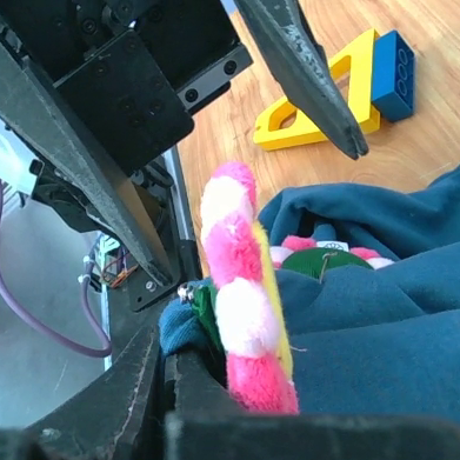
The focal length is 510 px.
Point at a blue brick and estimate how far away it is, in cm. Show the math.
Location: (391, 53)
Edge pixels: (393, 31), (393, 120)
Span in pixels = 120 − 31 = 89 px
Physical span ≈ 7.1 cm
Distance from the camera = focal length × physical span ÷ span in pixels = 510 × 7.1 ÷ 89 = 40.7 cm
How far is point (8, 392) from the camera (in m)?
0.624
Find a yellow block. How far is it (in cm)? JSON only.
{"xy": [352, 61], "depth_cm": 41.8}
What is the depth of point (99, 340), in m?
0.545
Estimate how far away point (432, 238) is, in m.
0.315
